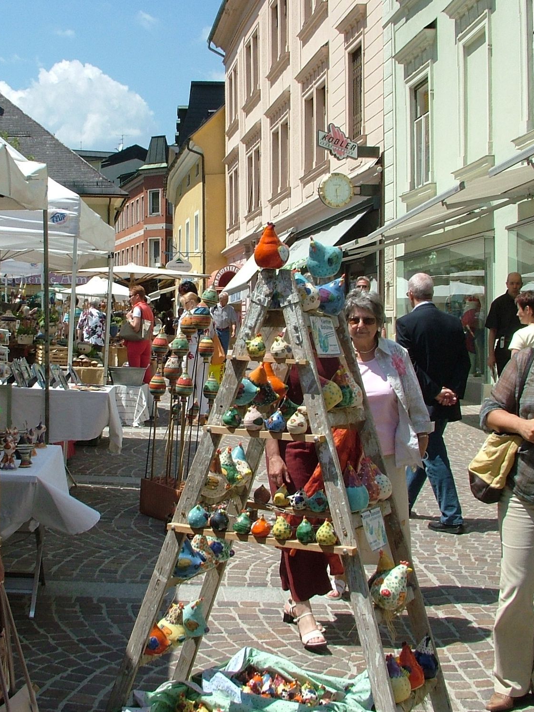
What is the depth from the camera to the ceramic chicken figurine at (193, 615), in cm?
306.6
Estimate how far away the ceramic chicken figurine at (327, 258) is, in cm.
307.8
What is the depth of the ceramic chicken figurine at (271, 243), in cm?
292.2
